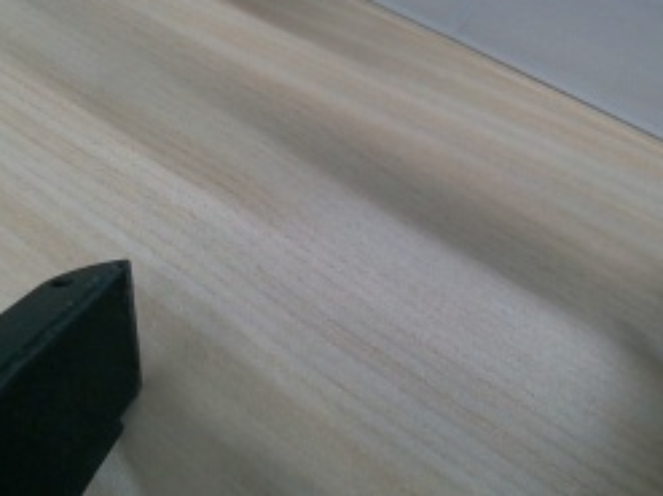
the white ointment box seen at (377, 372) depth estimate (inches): No white ointment box visible.
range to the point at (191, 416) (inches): 3.9
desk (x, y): (116, 132)
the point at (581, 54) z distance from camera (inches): 5.1
